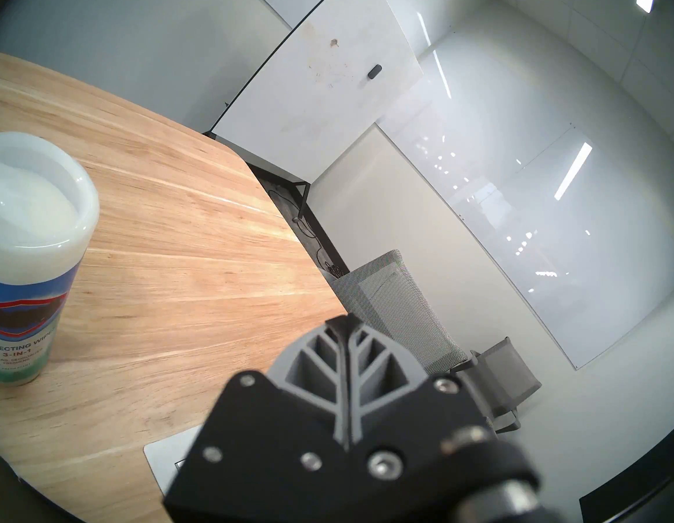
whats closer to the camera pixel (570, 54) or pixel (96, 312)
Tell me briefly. Of pixel (570, 54) and pixel (96, 312), the one in front from the camera's view is pixel (96, 312).
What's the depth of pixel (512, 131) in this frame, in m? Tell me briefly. The distance from the camera to pixel (512, 131) is 2.15 m.
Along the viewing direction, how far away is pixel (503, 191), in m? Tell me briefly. Relative to the camera, pixel (503, 191) sits at a depth of 2.19 m.
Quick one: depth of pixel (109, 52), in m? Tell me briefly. Seen from the camera, pixel (109, 52) lies at a depth of 1.27 m.
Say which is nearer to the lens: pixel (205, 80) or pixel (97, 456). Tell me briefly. Between pixel (205, 80) and pixel (97, 456), the one closer to the camera is pixel (97, 456).
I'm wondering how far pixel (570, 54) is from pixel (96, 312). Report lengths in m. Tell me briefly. Measured in 3D, the distance from pixel (96, 312) to pixel (570, 54) is 3.39 m.
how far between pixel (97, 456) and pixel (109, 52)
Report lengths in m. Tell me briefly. Straight-line distance, pixel (97, 456) to pixel (109, 52): 2.07 m.
